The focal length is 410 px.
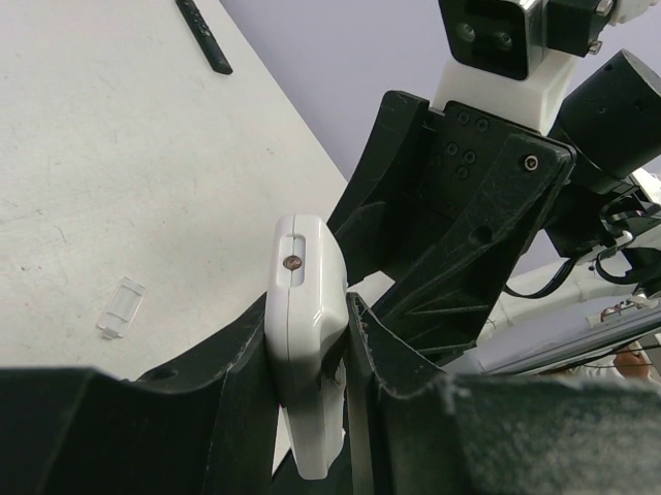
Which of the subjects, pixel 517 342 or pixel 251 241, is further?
pixel 517 342

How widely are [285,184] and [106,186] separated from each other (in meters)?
0.29

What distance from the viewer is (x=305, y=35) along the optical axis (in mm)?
789

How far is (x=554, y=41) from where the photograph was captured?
158 mm

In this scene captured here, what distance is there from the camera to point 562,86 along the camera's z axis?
0.567 feet

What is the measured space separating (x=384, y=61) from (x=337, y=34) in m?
0.11

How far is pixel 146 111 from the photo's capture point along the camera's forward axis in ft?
1.63

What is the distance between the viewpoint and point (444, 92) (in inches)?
7.72

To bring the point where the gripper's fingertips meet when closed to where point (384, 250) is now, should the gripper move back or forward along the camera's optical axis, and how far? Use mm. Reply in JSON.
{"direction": "forward", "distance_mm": 78}

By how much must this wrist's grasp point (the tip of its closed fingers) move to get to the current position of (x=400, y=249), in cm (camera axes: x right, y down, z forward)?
(4.5, -1.9, 7.7)

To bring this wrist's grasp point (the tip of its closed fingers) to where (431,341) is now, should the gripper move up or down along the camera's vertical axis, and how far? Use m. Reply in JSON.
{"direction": "down", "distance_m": 0.025}

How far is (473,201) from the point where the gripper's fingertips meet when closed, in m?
0.08

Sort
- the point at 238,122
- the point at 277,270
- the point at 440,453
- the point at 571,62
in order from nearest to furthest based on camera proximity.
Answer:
the point at 440,453 → the point at 277,270 → the point at 571,62 → the point at 238,122

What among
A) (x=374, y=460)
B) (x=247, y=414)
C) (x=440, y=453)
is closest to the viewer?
(x=440, y=453)

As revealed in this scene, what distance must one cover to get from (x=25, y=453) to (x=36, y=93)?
0.49m

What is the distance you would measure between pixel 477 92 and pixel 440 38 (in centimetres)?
60.3

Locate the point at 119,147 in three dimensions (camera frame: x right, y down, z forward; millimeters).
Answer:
(-228, -114, 440)

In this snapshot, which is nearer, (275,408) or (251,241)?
(275,408)

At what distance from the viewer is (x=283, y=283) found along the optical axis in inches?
4.09

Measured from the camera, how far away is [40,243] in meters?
0.33

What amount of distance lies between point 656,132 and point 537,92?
0.08 m

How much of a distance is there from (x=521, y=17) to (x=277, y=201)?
0.48 meters

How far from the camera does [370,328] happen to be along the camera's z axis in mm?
103

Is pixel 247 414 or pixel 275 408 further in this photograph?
pixel 275 408

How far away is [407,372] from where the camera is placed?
7.5 centimetres

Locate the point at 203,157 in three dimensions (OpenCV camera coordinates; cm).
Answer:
(-16.5, -12.6, 53.8)

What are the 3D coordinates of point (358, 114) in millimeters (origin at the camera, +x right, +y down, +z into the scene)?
(60, -269, 795)
